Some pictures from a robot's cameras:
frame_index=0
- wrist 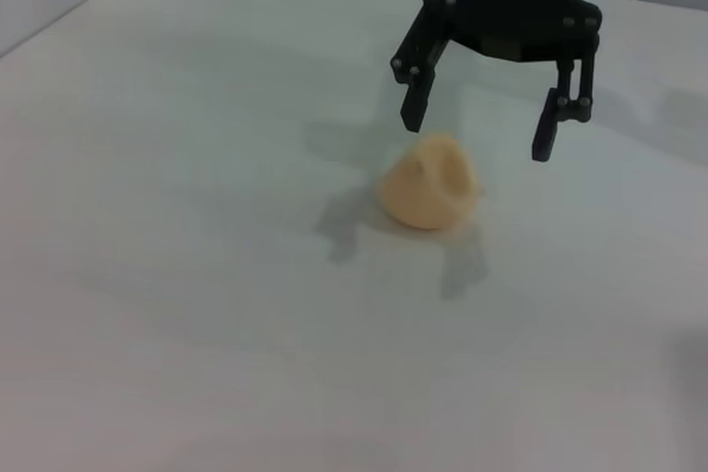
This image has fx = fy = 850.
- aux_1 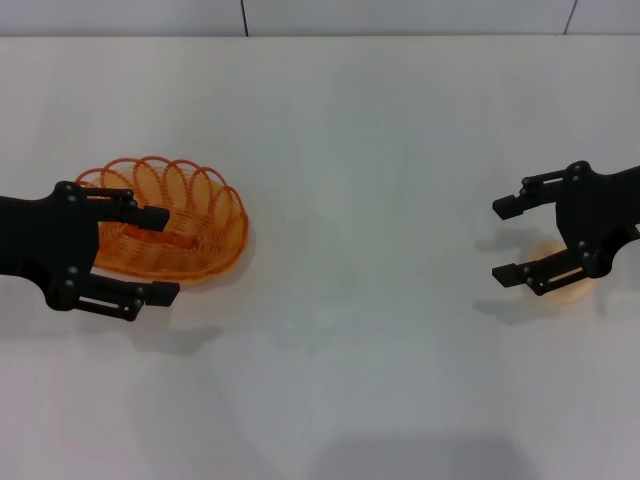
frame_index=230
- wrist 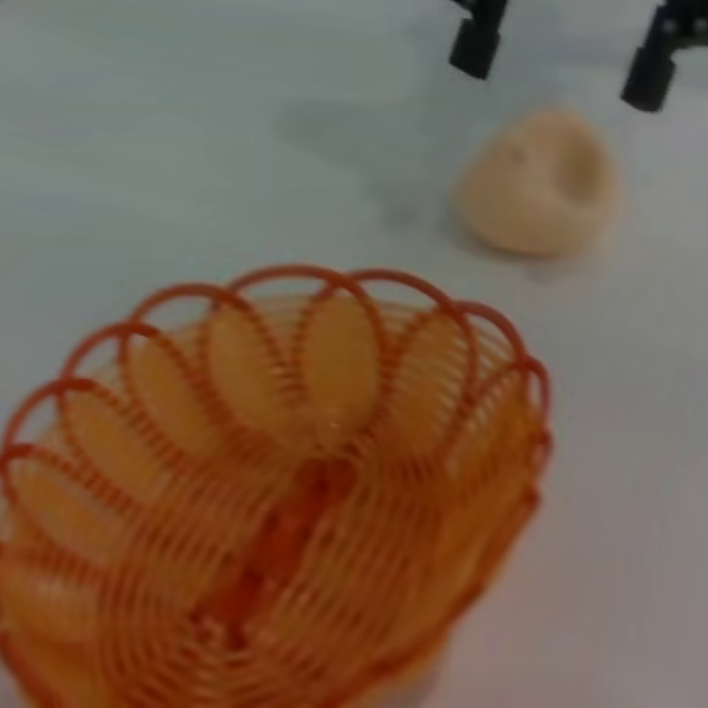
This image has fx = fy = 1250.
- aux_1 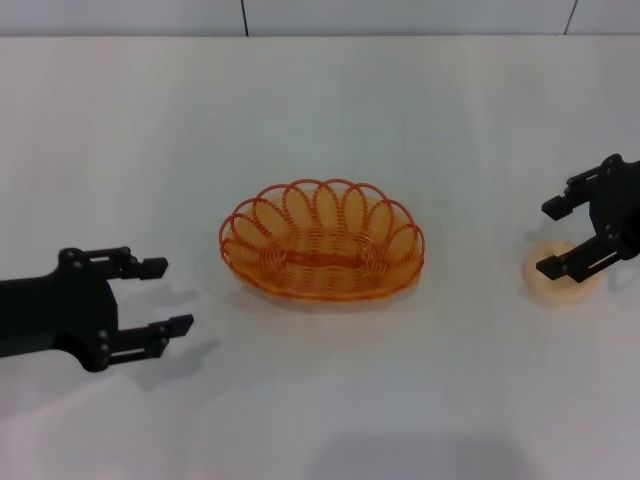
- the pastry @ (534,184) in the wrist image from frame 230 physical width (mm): 61
